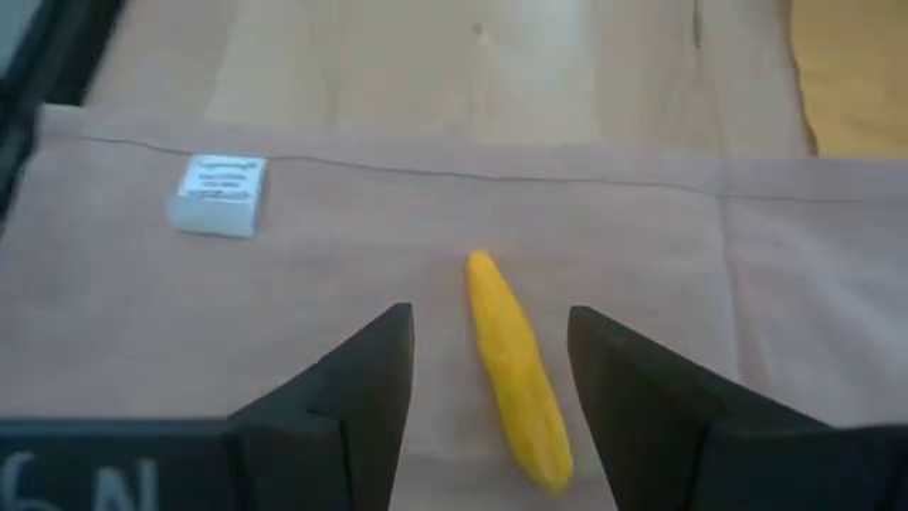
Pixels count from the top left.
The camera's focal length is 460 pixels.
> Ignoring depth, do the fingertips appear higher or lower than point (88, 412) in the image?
higher
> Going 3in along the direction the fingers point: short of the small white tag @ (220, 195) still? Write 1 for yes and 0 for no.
0
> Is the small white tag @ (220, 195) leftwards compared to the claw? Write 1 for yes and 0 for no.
1
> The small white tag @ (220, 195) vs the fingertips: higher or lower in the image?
higher
